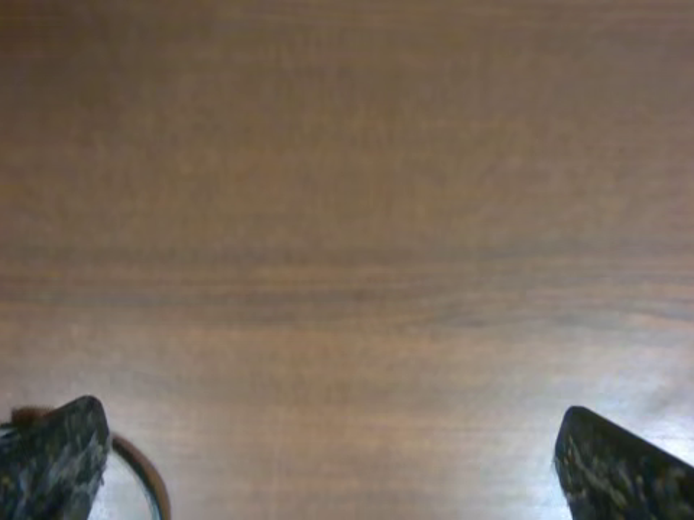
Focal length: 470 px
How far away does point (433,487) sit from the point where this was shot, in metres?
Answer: 0.274
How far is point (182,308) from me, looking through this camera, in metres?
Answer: 0.265
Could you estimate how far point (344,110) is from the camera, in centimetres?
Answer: 25.6
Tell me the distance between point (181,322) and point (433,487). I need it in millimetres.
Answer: 175
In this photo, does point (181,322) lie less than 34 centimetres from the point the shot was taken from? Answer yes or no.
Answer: Yes.
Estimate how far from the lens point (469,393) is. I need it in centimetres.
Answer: 26.9
